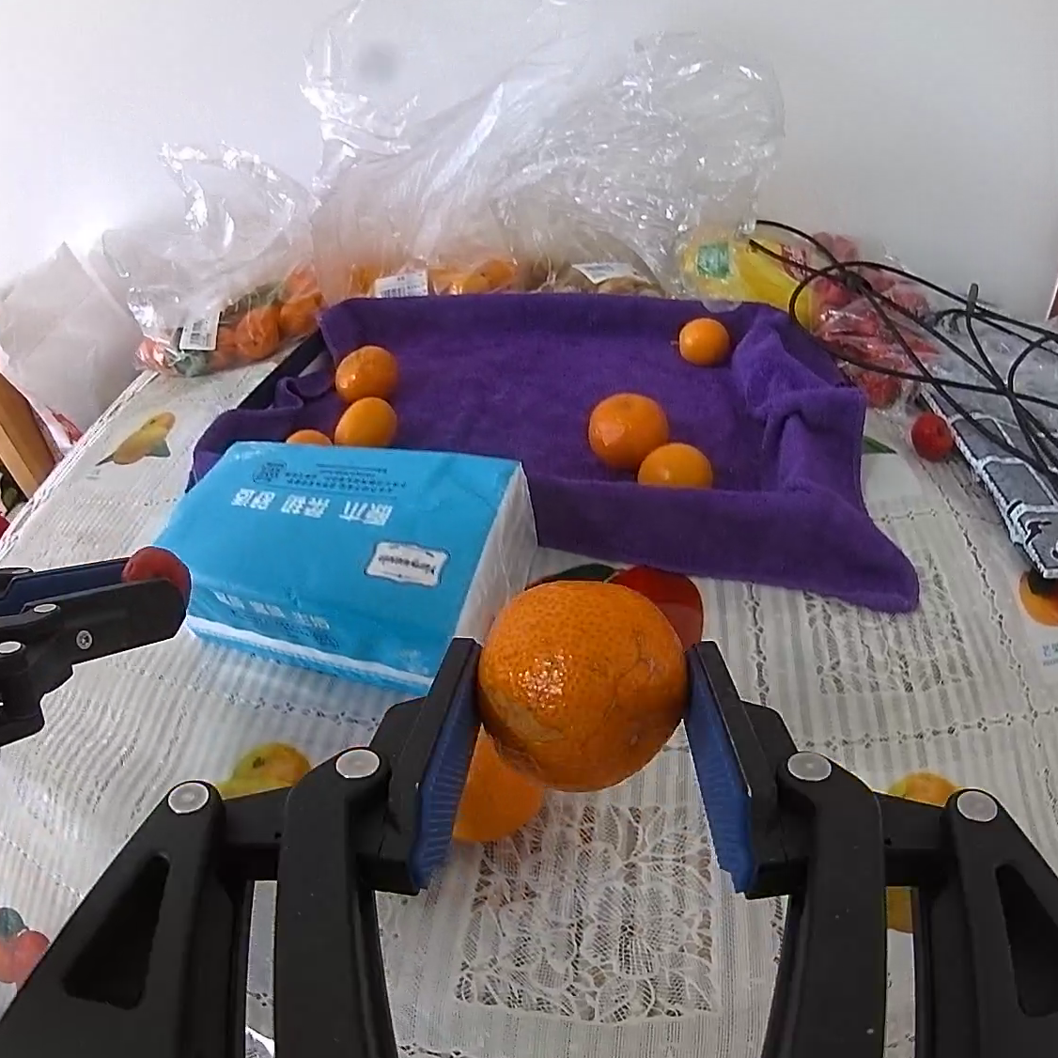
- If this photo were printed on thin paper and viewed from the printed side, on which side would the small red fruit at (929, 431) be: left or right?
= right
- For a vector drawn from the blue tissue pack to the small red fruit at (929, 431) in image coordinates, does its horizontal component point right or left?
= right
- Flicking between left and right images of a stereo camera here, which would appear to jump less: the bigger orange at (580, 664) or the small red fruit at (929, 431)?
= the small red fruit
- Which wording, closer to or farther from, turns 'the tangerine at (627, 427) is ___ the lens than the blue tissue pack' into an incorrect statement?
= closer to
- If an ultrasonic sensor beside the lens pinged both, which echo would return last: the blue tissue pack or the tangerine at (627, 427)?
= the tangerine
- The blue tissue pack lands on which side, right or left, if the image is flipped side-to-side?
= right
